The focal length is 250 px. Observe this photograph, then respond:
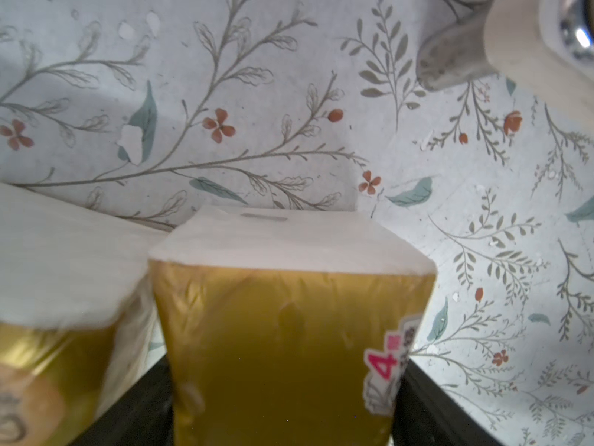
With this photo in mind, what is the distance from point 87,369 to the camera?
0.066 meters

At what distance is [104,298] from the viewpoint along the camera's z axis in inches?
2.72

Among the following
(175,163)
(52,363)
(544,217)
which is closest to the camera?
(52,363)

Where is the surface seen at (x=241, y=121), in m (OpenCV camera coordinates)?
(-0.027, -0.047, 0.121)

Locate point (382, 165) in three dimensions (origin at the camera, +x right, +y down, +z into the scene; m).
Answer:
(0.046, -0.029, 0.137)

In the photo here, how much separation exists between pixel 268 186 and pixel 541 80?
0.109 meters

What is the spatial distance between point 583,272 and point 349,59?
0.699ft

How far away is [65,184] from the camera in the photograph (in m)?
0.116

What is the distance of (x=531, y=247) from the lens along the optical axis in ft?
0.550

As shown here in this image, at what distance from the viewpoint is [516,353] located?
0.624ft

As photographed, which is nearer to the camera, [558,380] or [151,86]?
[151,86]

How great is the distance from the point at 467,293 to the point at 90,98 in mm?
235

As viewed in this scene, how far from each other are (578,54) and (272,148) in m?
0.106

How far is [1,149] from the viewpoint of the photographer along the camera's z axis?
0.108m

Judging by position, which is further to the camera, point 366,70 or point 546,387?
point 546,387

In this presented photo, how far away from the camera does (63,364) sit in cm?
6.1

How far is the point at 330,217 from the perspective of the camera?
124mm

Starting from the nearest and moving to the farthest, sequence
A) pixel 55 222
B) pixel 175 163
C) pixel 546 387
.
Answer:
pixel 55 222, pixel 175 163, pixel 546 387

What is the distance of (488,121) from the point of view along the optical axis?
14.0 cm

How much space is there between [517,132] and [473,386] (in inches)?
6.69

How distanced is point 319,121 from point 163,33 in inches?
3.05

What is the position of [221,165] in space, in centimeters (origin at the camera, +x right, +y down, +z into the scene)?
(-3.8, -2.7, 12.4)

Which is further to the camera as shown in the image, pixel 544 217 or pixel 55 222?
pixel 544 217
